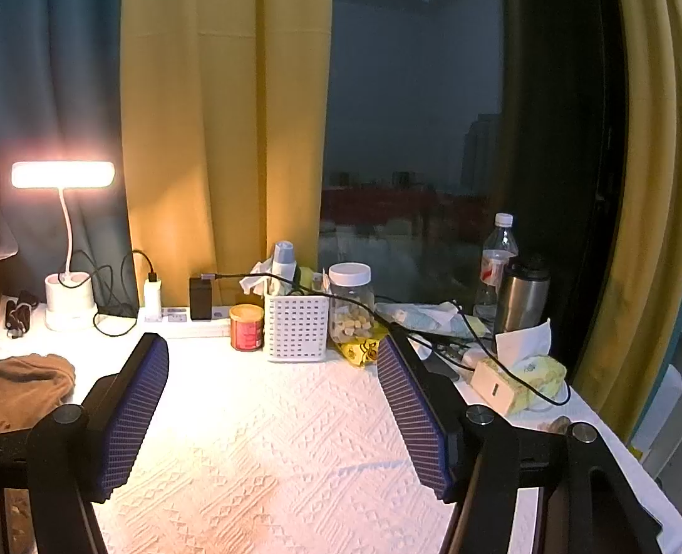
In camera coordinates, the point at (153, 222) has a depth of 58.0 centimetres.
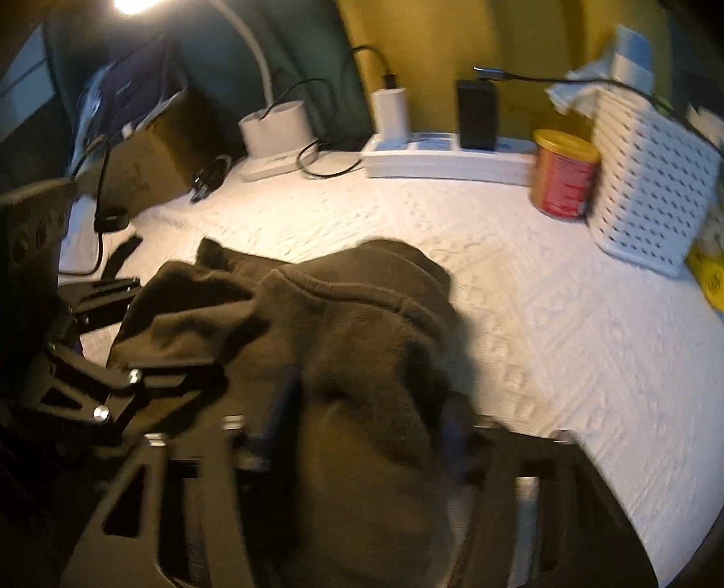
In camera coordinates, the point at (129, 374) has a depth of 9.4 centimetres.
